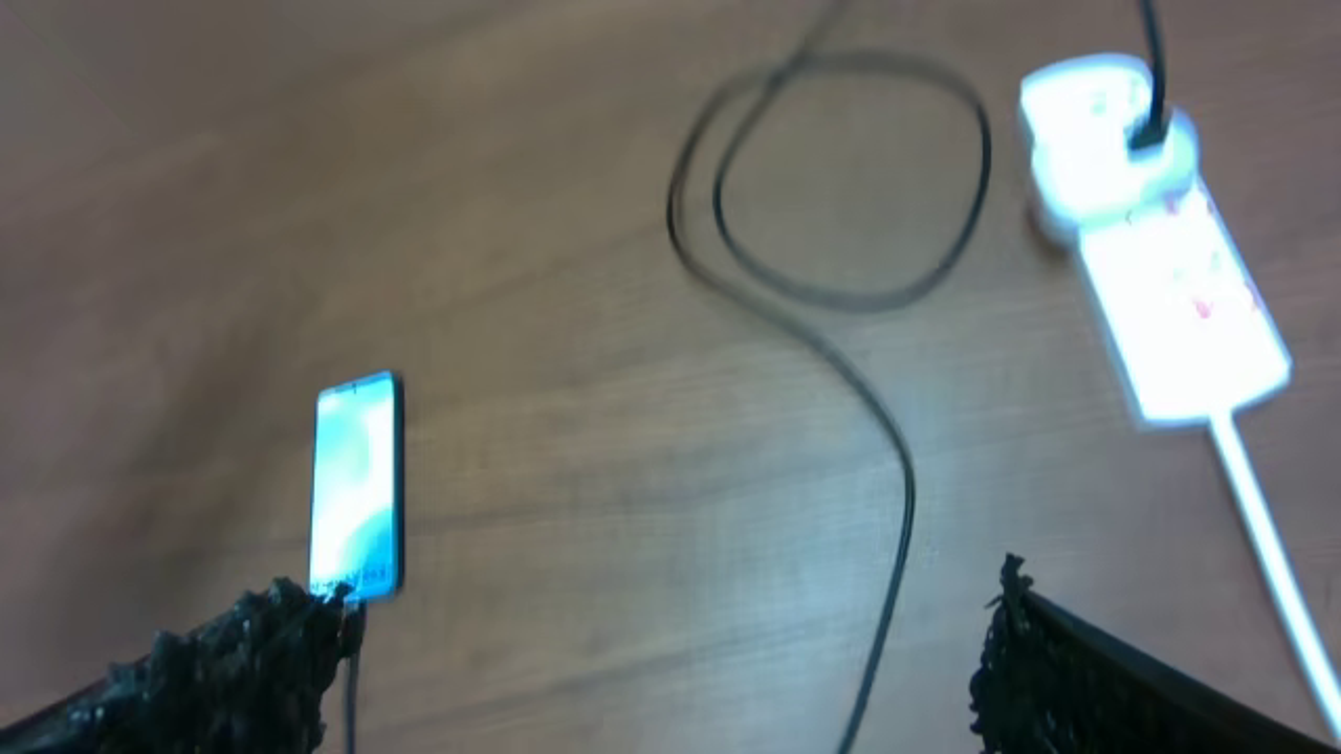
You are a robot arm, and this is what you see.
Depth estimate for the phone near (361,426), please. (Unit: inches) 19.6
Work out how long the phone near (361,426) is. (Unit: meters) 0.160
